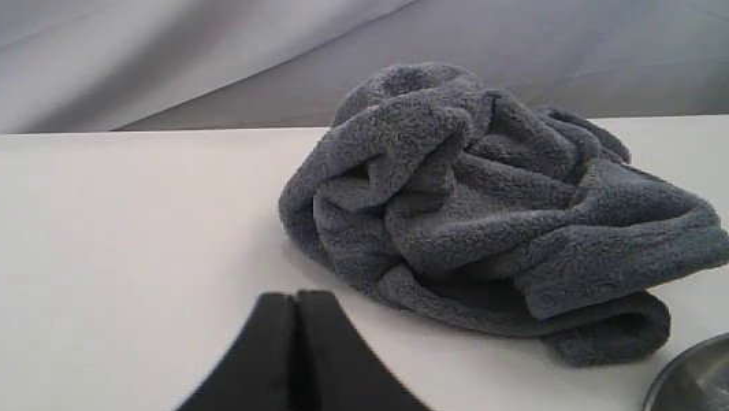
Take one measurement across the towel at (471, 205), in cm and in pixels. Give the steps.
Physical size ~ 22.0 cm
Opposite edges: (318, 143), (663, 284)
Size in pixels = sqrt((663 - 318)**2 + (284 - 143)**2) = 373 px
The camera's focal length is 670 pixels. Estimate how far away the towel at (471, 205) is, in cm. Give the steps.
Distance = focal length * physical size / size in pixels = 670 * 22.0 / 373 = 39.5 cm
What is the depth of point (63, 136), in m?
0.700
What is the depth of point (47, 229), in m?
0.536
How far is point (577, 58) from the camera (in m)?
1.146
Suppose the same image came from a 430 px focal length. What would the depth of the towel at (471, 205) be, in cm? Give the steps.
Distance = focal length * physical size / size in pixels = 430 * 22.0 / 373 = 25.4 cm
